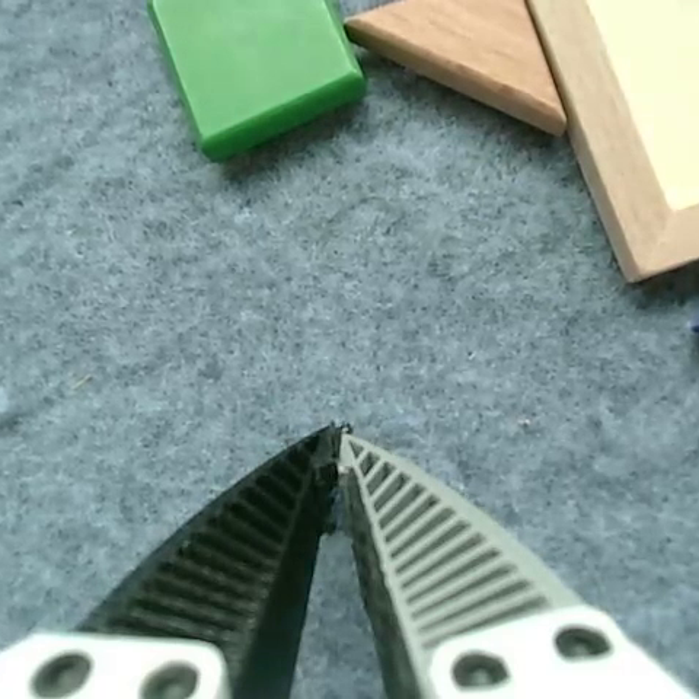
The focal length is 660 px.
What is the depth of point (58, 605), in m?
0.138
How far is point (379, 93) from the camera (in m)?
0.138
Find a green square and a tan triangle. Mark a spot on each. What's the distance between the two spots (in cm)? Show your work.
Green square: pixel (262, 66), depth ≈ 13.0 cm
Tan triangle: pixel (479, 47), depth ≈ 12.6 cm
Offset in the image plane ≈ 4.2 cm
Depth offset = 13.0 - 12.6 = 0.4 cm
Straight-line distance = √(offset in the image plane² + depth offset²) = √(4.2² + 0.4²) = 4.2 cm
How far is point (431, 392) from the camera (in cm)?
13.3
